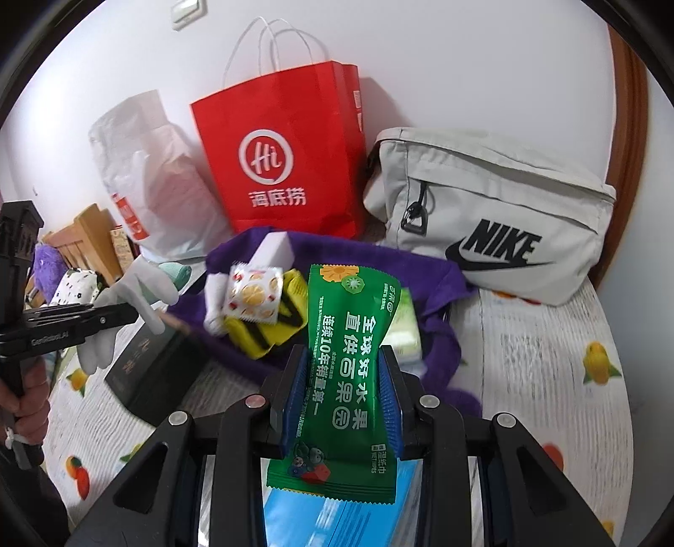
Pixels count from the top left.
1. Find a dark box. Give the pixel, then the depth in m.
155,370, 0.20 meters
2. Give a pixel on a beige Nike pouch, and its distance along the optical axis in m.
497,222, 0.24 meters
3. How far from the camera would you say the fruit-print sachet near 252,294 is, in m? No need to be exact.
About 0.28 meters.
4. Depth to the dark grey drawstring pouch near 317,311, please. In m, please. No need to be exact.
Not in this picture.
